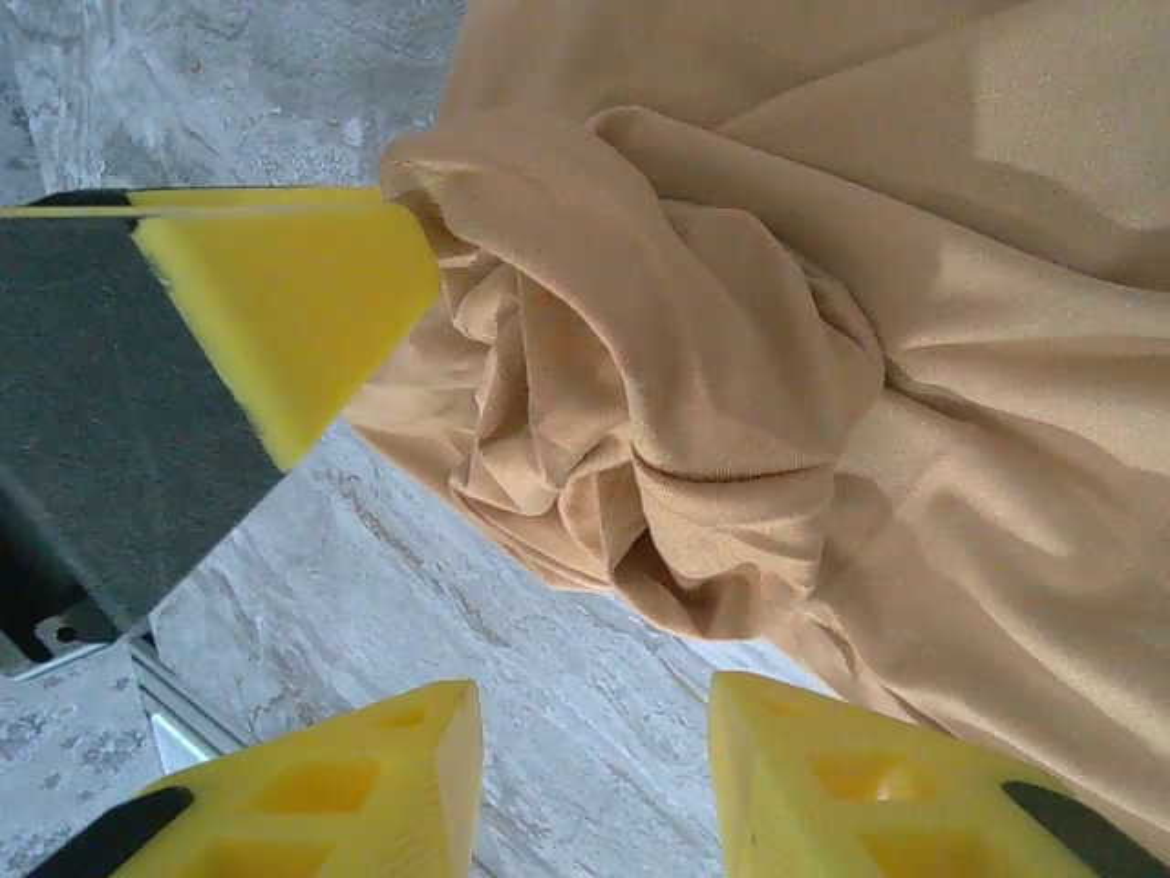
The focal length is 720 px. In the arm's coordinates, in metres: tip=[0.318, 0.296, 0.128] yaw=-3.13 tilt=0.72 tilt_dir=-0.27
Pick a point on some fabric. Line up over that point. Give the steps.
Fabric: at (790, 357)
Going straight down, the gripper lands at: (809, 548)
Offset right in the image ≈ -0.007 m
Offset up in the image ≈ 0.038 m
Image right, in the arm's axes = (cos(yaw), sin(yaw)) = (cos(-3.13), sin(-3.13)) = (-1.000, -0.012)
Image up, in the arm's axes = (-sin(yaw), cos(yaw)) = (0.012, -1.000)
Move = offset right × image right + offset up × image up = -0.007 × (-1.000, -0.012) + 0.038 × (0.012, -1.000) = (0.007, -0.038) m
Goal = tip + move = (0.318, 0.296) + (0.007, -0.038) = (0.325, 0.258) m
Distance to move = √(0.007² + (-0.038)²) = 0.039 m
Lined up already (within 0.02 m)? 0.039 ≥ 0.02, so no
